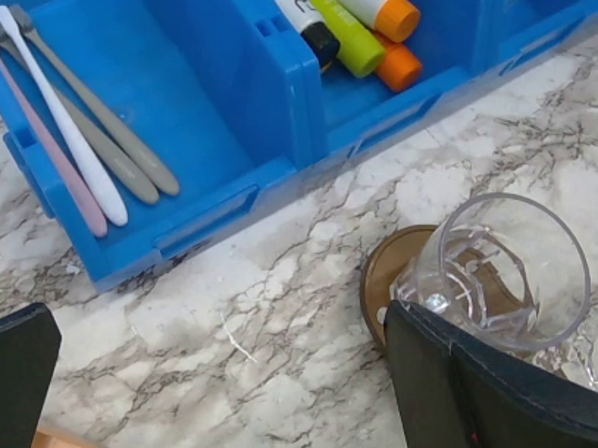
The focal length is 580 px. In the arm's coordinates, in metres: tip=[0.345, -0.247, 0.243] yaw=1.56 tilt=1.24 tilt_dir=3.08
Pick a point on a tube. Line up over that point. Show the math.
Tube: at (378, 3)
Spot straight below the gripper: (181, 401)
Error right in the picture ≈ 0.126 m
Error up in the picture ≈ 0.266 m
Picture right, in the arm's axes = (cos(yaw), sin(yaw)) = (cos(1.56), sin(1.56)) = (0.011, 1.000)
Picture up, in the arm's axes = (-sin(yaw), cos(yaw)) = (-1.000, 0.011)
Move = error right × picture right + error up × picture up = 0.126 × (0.011, 1.000) + 0.266 × (-1.000, 0.011) = (-0.265, 0.129) m
New position = tip + move = (0.345, -0.247) + (-0.265, 0.129) = (0.080, -0.118) m
Distance to move = √((-0.265)² + 0.129²) = 0.295 m
Lined up before the move (within 0.02 m)? 0.295 ≥ 0.02, so no
